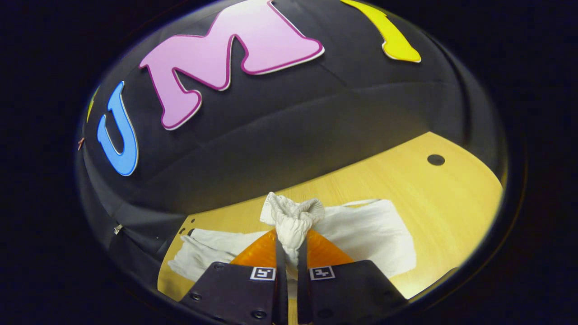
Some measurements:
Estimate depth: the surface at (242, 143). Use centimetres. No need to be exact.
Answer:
43 cm.
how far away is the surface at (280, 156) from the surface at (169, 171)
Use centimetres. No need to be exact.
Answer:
50 cm.
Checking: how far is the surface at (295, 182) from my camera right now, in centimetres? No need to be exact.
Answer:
56 cm.
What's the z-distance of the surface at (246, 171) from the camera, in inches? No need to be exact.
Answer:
20 in.
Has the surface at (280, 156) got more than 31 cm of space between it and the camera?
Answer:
Yes.
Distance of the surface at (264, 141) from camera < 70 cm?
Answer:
Yes.
